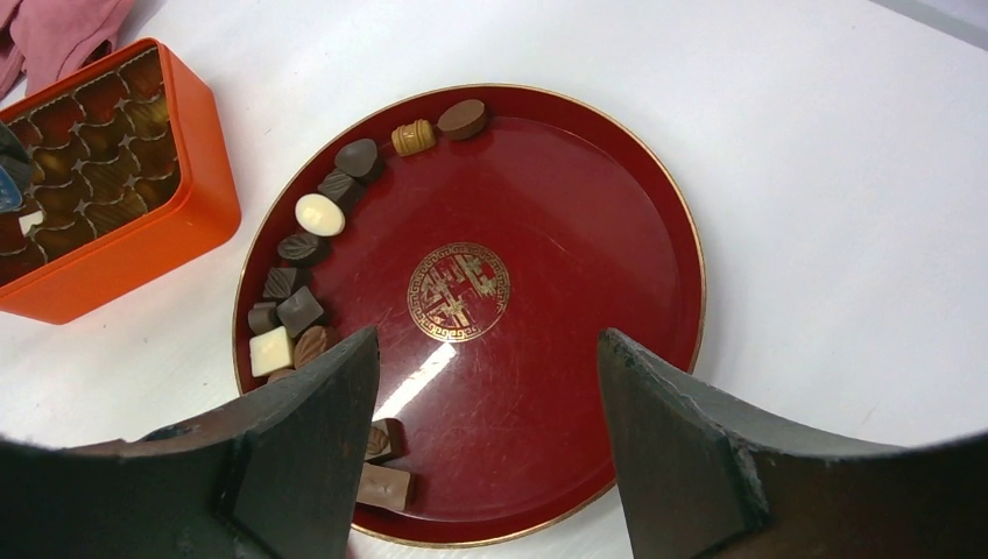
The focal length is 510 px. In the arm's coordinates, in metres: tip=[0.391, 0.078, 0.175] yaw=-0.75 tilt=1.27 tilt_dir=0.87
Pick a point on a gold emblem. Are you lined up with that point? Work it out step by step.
Gold emblem: at (461, 282)
Spot straight below the gripper: (537, 409)
Error right in the picture: about -0.047 m
Error up in the picture: about 0.084 m
Picture right, in the arm's axes = (cos(yaw), sin(yaw)) = (cos(-0.75), sin(-0.75)) = (0.732, -0.682)
Picture up, in the arm's axes = (-sin(yaw), cos(yaw)) = (0.682, 0.732)
Move = error right * picture right + error up * picture up = -0.047 * (0.732, -0.682) + 0.084 * (0.682, 0.732) = (0.023, 0.094) m
New position = tip + move = (0.391, 0.078) + (0.023, 0.094) = (0.414, 0.172) m
Distance to move = sqrt(0.023^2 + 0.094^2) = 0.097 m
Lined up (within 0.02 m)? 0.097 >= 0.02, so no
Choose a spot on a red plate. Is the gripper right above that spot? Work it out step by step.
Red plate: at (516, 245)
Spot straight below the gripper: (537, 409)
Error right in the picture: about -0.010 m
Error up in the picture: about 0.107 m
Picture right, in the arm's axes = (cos(yaw), sin(yaw)) = (cos(-0.75), sin(-0.75)) = (0.732, -0.682)
Picture up, in the arm's axes = (-sin(yaw), cos(yaw)) = (0.682, 0.732)
Move = error right * picture right + error up * picture up = -0.010 * (0.732, -0.682) + 0.107 * (0.682, 0.732) = (0.066, 0.085) m
New position = tip + move = (0.391, 0.078) + (0.066, 0.085) = (0.457, 0.163) m
Distance to move = sqrt(0.066^2 + 0.085^2) = 0.108 m
Lined up (within 0.02 m)? 0.108 >= 0.02, so no
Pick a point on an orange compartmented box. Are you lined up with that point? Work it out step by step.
Orange compartmented box: at (155, 224)
Spot straight below the gripper: (537, 409)
Error right in the picture: about -0.257 m
Error up in the picture: about 0.127 m
Picture right, in the arm's axes = (cos(yaw), sin(yaw)) = (cos(-0.75), sin(-0.75)) = (0.732, -0.682)
Picture up, in the arm's axes = (-sin(yaw), cos(yaw)) = (0.682, 0.732)
Move = error right * picture right + error up * picture up = -0.257 * (0.732, -0.682) + 0.127 * (0.682, 0.732) = (-0.102, 0.268) m
New position = tip + move = (0.391, 0.078) + (-0.102, 0.268) = (0.289, 0.346) m
Distance to move = sqrt((-0.102)^2 + 0.268^2) = 0.287 m
Lined up (within 0.02 m)? 0.287 >= 0.02, so no
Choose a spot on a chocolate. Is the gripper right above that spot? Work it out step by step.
Chocolate: at (303, 249)
Spot straight below the gripper: (537, 409)
Error right in the picture: about -0.160 m
Error up in the picture: about 0.113 m
Picture right, in the arm's axes = (cos(yaw), sin(yaw)) = (cos(-0.75), sin(-0.75)) = (0.732, -0.682)
Picture up, in the arm's axes = (-sin(yaw), cos(yaw)) = (0.682, 0.732)
Move = error right * picture right + error up * picture up = -0.160 * (0.732, -0.682) + 0.113 * (0.682, 0.732) = (-0.040, 0.192) m
New position = tip + move = (0.391, 0.078) + (-0.040, 0.192) = (0.351, 0.270) m
Distance to move = sqrt((-0.040)^2 + 0.192^2) = 0.196 m
Lined up (within 0.02 m)? 0.196 >= 0.02, so no
